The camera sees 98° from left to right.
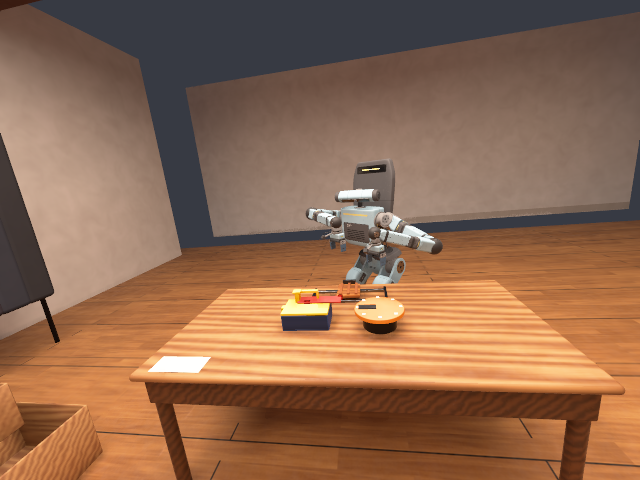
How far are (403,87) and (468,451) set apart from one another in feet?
24.62

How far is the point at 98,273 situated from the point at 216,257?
2.11 metres

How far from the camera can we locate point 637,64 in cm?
619.9

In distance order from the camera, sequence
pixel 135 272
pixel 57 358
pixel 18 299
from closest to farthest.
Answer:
pixel 18 299 → pixel 57 358 → pixel 135 272

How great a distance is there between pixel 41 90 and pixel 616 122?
11.28 m

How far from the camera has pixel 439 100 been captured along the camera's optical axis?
6.93m

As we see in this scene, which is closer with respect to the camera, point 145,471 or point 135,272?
point 145,471

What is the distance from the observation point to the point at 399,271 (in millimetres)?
2302

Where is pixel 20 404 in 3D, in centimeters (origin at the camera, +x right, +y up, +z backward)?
(-190.3, -104.5, -176.3)

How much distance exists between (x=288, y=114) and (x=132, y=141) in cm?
379.7

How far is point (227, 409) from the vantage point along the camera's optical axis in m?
2.00

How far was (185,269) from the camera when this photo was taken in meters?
5.56

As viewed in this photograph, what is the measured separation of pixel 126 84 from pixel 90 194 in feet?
8.10

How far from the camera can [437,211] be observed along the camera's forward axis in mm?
7581

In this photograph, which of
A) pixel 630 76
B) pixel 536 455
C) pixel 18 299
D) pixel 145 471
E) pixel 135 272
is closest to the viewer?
pixel 536 455

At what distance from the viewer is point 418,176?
7436 millimetres

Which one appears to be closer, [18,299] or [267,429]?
[267,429]

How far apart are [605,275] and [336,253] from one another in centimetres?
389.0

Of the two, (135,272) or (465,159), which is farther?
(465,159)

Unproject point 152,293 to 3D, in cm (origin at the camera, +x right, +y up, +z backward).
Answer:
(-267.7, -85.5, -443.5)

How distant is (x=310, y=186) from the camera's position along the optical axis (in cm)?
792.4

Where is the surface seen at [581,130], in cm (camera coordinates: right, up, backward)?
(626.8, 262.5, -665.1)

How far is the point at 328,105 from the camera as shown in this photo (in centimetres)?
733.9
